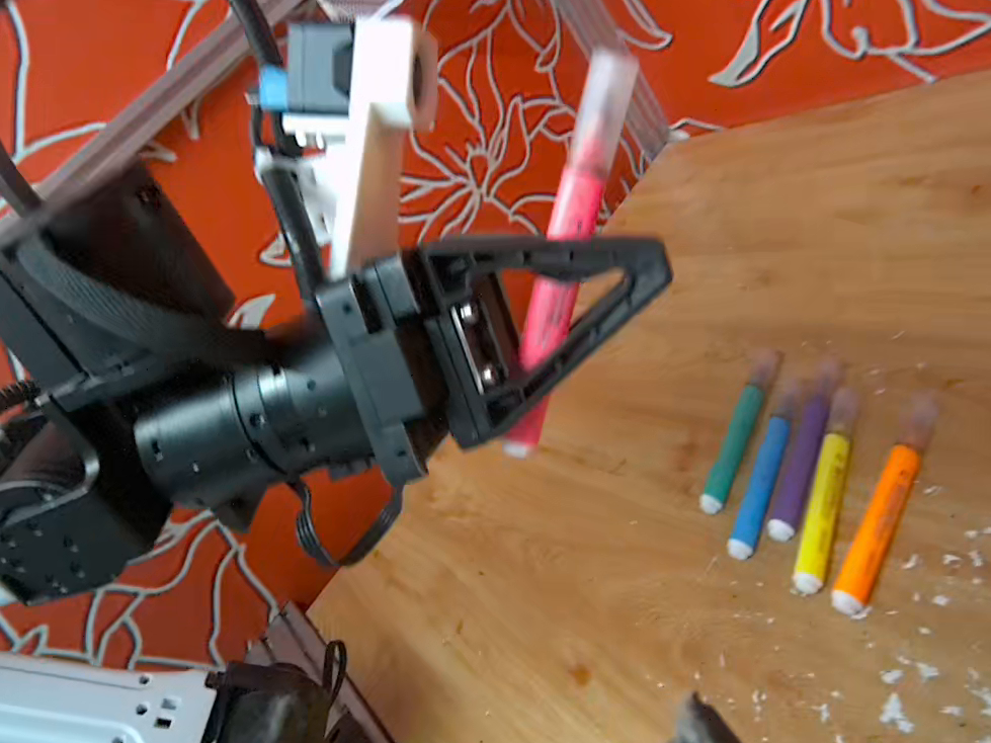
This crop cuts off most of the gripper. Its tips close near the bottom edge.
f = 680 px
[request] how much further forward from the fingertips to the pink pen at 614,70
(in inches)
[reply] 6.6 in
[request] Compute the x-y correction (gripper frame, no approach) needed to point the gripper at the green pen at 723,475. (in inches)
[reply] Right 6.5 in; down 7.5 in
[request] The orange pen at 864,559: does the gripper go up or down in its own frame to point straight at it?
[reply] Down
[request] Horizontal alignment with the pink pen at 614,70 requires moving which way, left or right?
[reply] Right
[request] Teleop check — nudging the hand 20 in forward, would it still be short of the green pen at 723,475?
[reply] No
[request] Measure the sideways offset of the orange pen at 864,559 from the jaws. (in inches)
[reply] Right 8.1 in
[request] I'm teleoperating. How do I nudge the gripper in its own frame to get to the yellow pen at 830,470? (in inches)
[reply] Right 8.4 in; down 6.2 in; forward 10.8 in
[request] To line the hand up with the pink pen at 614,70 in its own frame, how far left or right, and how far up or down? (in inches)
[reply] Right 1.7 in; up 2.6 in
